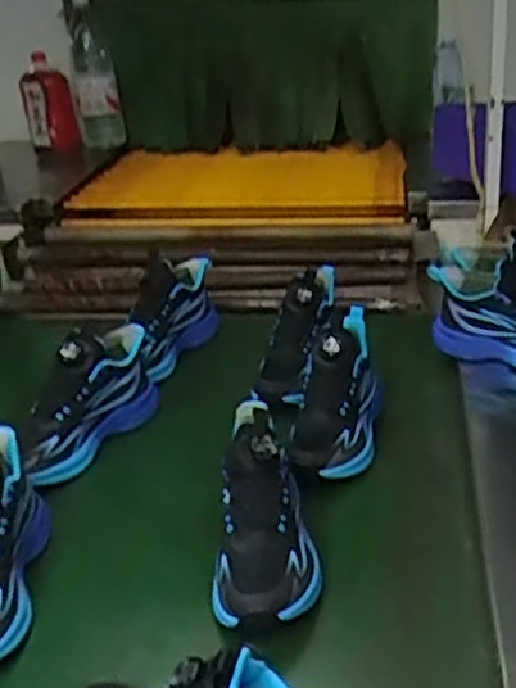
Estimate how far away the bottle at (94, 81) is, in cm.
164.0
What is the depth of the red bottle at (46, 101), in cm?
159.1
